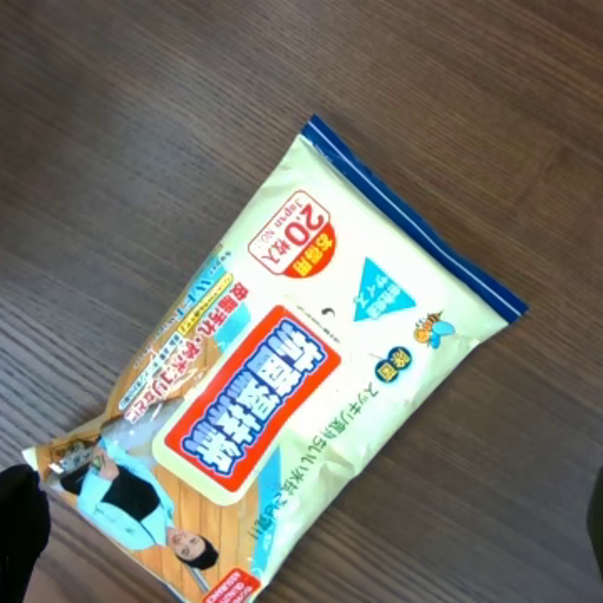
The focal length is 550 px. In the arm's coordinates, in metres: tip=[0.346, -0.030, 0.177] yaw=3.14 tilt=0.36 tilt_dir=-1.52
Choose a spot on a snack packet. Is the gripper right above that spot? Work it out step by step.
Snack packet: at (335, 310)
Spot straight below the gripper: (324, 341)
Gap right in the image ≈ 0.005 m
Gap up in the image ≈ 0.015 m
Image right, in the arm's axes = (cos(yaw), sin(yaw)) = (cos(3.14), sin(3.14)) = (-1.000, 0.002)
Image up, in the arm's axes = (-sin(yaw), cos(yaw)) = (-0.002, -1.000)
Move = gap right * image right + gap up * image up = 0.005 * (-1.000, 0.002) + 0.015 * (-0.002, -1.000) = (-0.005, -0.015) m
New position = tip + move = (0.346, -0.030) + (-0.005, -0.015) = (0.341, -0.045) m
Length of the move = sqrt((-0.005)^2 + (-0.015)^2) = 0.016 m
Lined up (within 0.02 m)? 0.016 < 0.02, so yes
